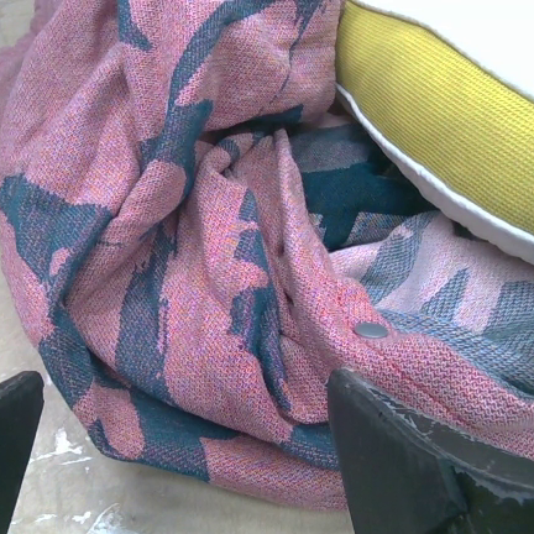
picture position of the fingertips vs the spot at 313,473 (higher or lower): Higher.
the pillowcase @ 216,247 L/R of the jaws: Right.
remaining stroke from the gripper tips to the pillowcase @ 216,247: 7.0 centimeters.
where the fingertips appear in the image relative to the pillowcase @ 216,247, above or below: Below.
